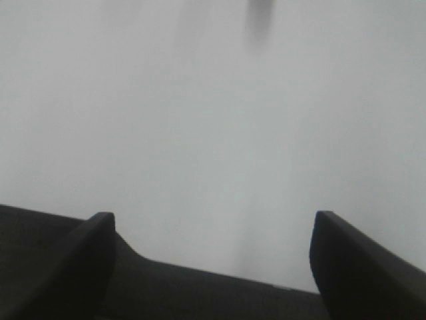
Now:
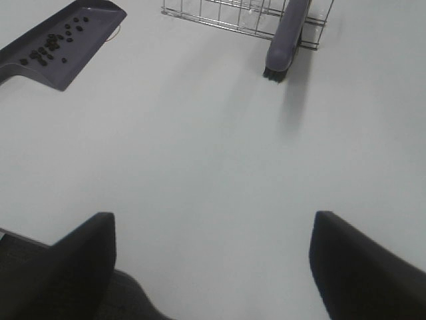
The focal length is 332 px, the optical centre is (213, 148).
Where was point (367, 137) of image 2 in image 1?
[346, 17]
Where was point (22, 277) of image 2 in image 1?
on the gripper
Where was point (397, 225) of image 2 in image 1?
[376, 119]
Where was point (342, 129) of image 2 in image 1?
[317, 11]
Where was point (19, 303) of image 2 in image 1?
on the gripper
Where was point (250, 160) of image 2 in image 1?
[213, 69]
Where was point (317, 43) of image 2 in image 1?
out of view
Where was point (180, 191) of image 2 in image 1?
[138, 119]
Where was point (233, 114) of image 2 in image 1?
[187, 11]
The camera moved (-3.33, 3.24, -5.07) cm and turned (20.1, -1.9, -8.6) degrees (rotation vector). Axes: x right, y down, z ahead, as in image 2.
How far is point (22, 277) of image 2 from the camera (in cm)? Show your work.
Same point in image 1: it moves with the camera, so can't triangulate
Depth by eye ≈ 7.8 cm
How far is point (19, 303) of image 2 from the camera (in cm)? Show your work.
Same point in image 1: it moves with the camera, so can't triangulate
Depth by eye ≈ 6.7 cm
